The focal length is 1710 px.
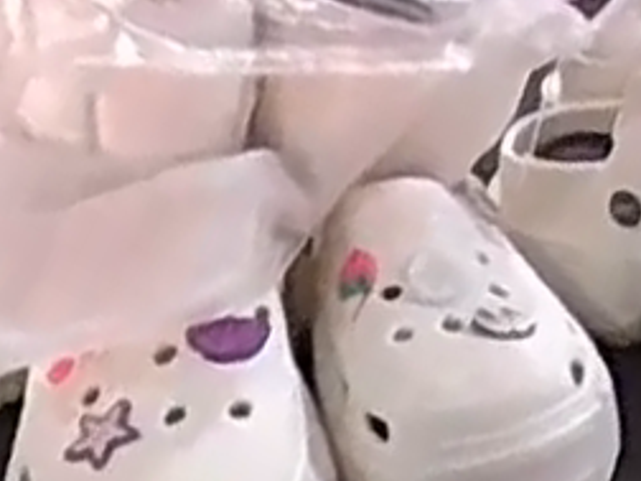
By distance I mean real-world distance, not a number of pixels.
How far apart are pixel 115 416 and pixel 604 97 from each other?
305mm

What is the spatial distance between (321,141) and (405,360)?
10.7cm

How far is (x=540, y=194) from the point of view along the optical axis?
0.708 meters

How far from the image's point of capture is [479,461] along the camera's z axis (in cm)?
57.9

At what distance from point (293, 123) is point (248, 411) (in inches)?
5.28

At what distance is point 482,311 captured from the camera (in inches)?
24.55

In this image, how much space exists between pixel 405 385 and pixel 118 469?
3.94 inches

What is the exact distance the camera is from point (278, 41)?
56.2 cm

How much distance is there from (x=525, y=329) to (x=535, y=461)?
0.053 m

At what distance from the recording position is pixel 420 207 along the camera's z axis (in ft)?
2.139

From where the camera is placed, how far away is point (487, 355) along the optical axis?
0.599 metres

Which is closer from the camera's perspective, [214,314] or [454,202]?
[214,314]

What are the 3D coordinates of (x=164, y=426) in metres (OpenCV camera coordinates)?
(-0.051, 0.061, 0.572)

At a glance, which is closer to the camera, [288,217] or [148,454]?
[148,454]

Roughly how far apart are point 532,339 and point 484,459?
0.054 meters

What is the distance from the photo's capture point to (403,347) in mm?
606

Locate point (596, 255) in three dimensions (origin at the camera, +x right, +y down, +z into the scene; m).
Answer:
(0.112, 0.006, 0.687)

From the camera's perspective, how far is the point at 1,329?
22.55 inches

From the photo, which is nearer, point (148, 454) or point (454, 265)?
point (148, 454)

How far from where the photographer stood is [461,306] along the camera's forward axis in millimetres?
626

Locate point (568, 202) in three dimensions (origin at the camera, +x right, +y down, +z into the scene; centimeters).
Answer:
(10.2, -1.6, 69.7)
